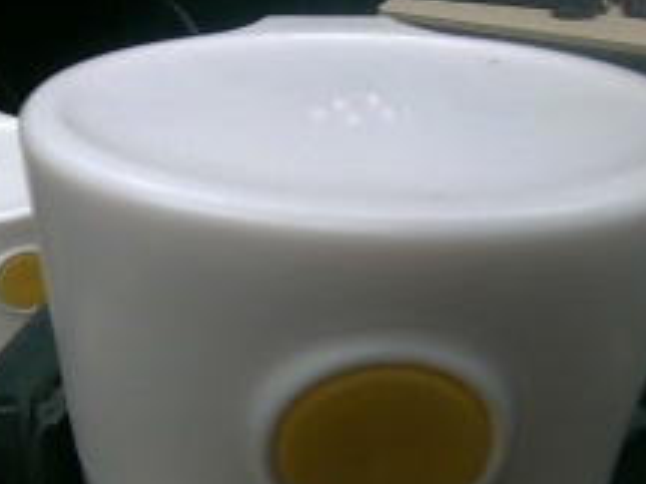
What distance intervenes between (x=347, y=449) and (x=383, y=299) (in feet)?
0.04

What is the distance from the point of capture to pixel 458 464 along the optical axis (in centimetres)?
5.5

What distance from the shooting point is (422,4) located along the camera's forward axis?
5.893 feet

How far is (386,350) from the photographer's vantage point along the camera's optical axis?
1.93 inches

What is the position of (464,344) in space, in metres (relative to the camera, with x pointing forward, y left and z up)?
(0.050, -0.011, -0.008)

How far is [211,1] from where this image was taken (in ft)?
6.89

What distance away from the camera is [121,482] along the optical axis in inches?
2.43

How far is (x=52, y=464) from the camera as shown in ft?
0.22

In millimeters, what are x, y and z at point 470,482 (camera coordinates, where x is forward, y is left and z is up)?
(56, -12, -21)

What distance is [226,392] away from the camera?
0.168 feet

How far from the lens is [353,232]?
46 mm

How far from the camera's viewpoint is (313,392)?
50mm

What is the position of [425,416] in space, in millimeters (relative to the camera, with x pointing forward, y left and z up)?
(52, -8, -14)
